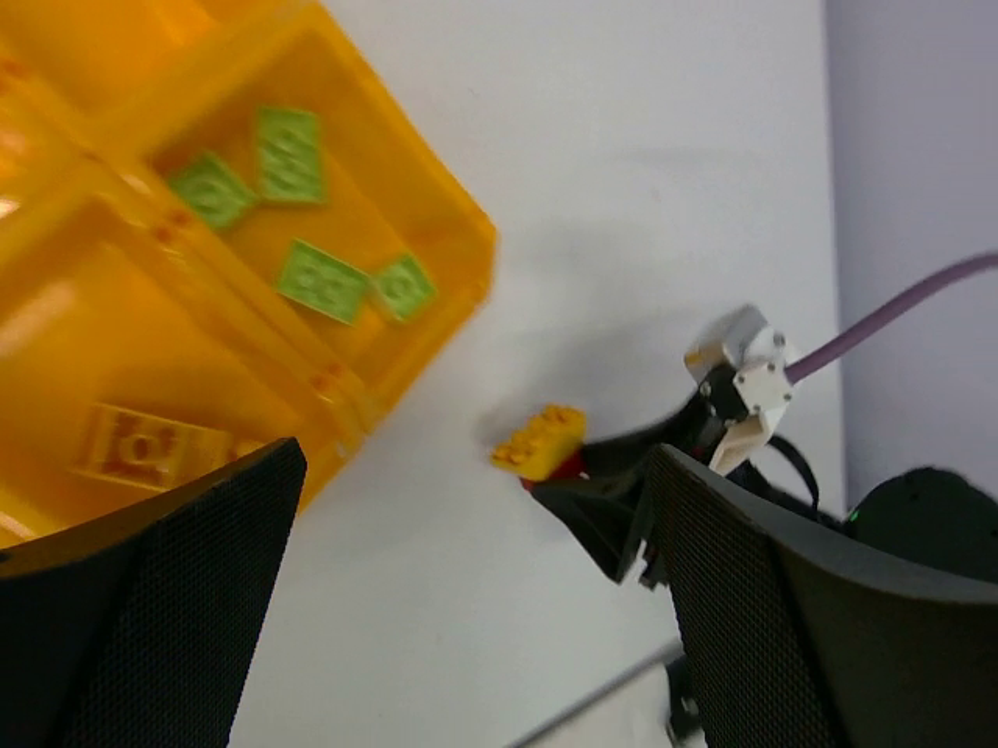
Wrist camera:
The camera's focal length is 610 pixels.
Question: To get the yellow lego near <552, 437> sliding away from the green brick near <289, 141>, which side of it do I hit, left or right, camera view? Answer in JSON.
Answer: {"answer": "left"}

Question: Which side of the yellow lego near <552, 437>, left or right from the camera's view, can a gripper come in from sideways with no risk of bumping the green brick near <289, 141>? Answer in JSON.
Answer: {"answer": "right"}

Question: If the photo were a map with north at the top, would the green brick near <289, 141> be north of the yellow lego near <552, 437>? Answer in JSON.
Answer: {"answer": "yes"}

